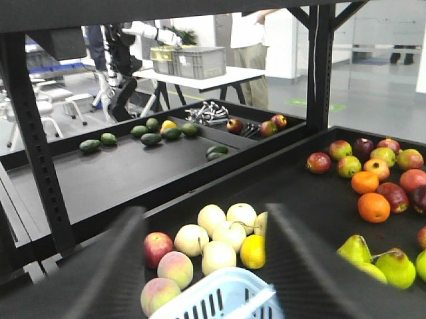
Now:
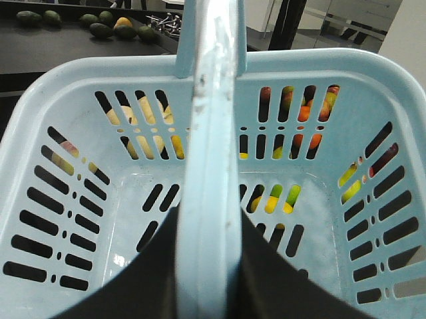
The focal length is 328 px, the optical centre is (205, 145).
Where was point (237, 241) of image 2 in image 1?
moved
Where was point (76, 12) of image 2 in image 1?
[126, 127]
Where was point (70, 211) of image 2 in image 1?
out of view
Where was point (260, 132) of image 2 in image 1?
hidden
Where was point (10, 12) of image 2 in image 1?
[74, 144]
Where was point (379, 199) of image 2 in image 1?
out of view
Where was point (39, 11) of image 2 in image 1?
[97, 136]
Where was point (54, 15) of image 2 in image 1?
[110, 136]
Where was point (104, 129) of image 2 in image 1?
out of view
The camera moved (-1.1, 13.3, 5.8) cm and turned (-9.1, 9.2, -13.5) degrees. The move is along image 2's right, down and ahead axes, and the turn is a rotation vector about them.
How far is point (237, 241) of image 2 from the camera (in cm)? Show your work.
Match in image 1: it moved, so can't triangulate
Depth by eye ≈ 8.9 cm
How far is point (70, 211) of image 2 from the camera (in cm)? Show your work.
Match in image 1: out of view, so can't triangulate
Depth by eye ≈ 27.8 cm
